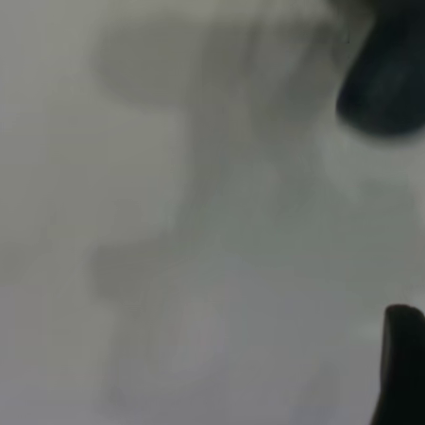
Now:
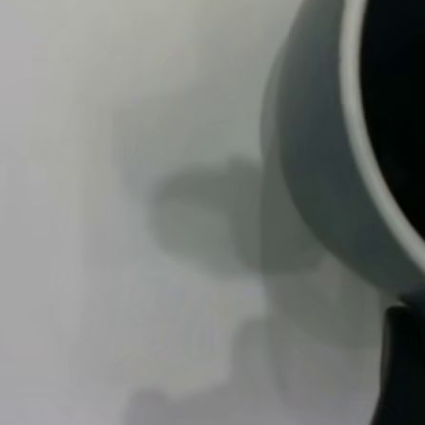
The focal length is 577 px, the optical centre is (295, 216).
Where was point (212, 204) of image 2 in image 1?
out of view
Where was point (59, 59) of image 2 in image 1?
out of view
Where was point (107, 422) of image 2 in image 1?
out of view
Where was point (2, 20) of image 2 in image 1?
out of view
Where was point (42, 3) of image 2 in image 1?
out of view
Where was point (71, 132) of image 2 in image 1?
out of view
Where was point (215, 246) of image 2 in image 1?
out of view
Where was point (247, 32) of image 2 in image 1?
out of view
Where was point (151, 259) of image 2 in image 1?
out of view
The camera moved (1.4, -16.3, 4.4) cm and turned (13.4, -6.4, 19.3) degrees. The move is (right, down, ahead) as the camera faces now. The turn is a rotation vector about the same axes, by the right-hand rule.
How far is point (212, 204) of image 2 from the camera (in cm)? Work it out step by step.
In image 1: out of view, so can't triangulate
Estimated depth ≈ 17.9 cm
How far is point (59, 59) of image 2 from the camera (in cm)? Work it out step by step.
In image 1: out of view, so can't triangulate
Estimated depth ≈ 17.7 cm
